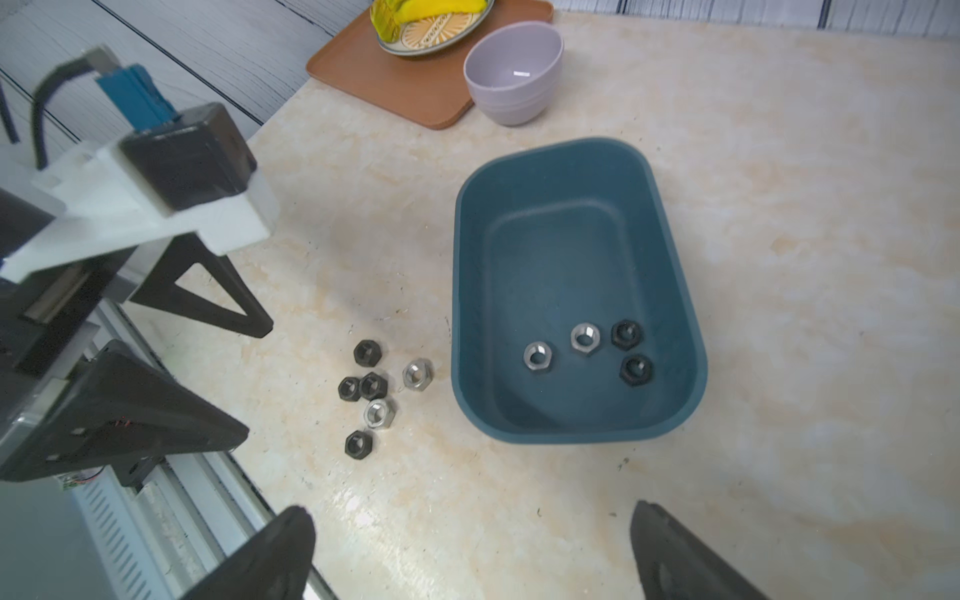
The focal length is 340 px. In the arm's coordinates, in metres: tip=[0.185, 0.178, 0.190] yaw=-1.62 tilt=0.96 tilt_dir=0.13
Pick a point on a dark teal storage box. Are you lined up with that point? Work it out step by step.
Dark teal storage box: at (561, 249)
Spot straight below the gripper: (536, 507)
Error right in the picture ~ 0.041 m
Error up in the picture ~ 0.208 m
Picture right, in the arm's axes = (cos(yaw), sin(yaw)) = (cos(-1.62), sin(-1.62)) = (-0.049, -0.999)
Picture up, in the arm's axes = (-sin(yaw), cos(yaw)) = (0.999, -0.049)
Move = error right * picture right + error up * picture up = 0.041 * (-0.049, -0.999) + 0.208 * (0.999, -0.049) = (0.206, -0.051) m
Target = tip + move = (0.185, 0.178) + (0.206, -0.051) = (0.391, 0.127) m
Distance to move = sqrt(0.206**2 + (-0.051)**2) = 0.212 m
Lined up (within 0.02 m)? 0.212 >= 0.02, so no
